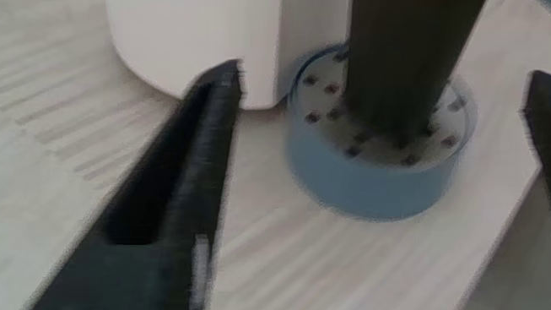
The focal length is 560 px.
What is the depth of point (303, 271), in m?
0.32
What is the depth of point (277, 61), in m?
0.36
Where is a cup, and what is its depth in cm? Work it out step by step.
Location: (413, 25)
Edges: (352, 3), (460, 54)
Span in the image = √((460 − 352)² + (54 − 3)²) = 119 px
Physical span ≈ 6.4 cm
Distance from the camera = focal length × physical span / span in the image = 560 × 6.4 / 119 = 30.1 cm
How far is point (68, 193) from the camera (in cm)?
33.3
